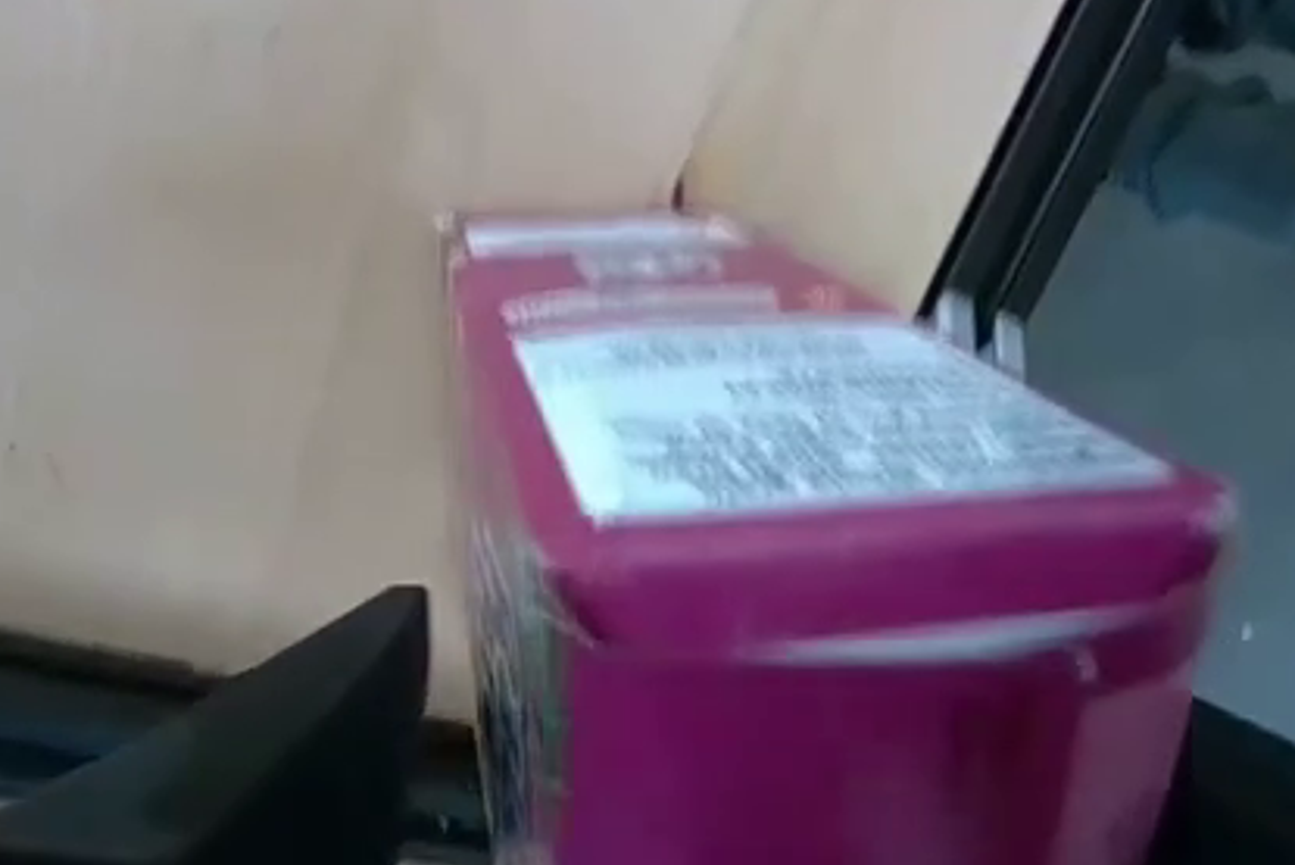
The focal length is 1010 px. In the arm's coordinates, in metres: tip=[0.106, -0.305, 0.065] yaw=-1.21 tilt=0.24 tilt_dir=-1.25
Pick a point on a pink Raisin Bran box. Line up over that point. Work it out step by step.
Pink Raisin Bran box: pixel (837, 576)
Where the gripper would land: (692, 637)
Gap right in the picture ≈ -0.007 m, after correcting for the viewing angle (in raw pixels, the point is right of the landing spot)
Gap up in the picture ≈ 0.030 m
Picture right, in the arm's axes = (cos(yaw), sin(yaw)) = (cos(-1.21), sin(-1.21)) = (0.353, -0.936)
Picture up, in the arm's axes = (-sin(yaw), cos(yaw)) = (0.936, 0.353)
Move = gap right × picture right + gap up × picture up = -0.007 × (0.353, -0.936) + 0.030 × (0.936, 0.353) = (0.026, 0.017) m
Goal = tip + move = (0.106, -0.305) + (0.026, 0.017) = (0.132, -0.288) m
Length of the move = √(0.026² + 0.017²) = 0.031 m
Lined up to begin with (within 0.02 m)? 0.031 ≥ 0.02, so no
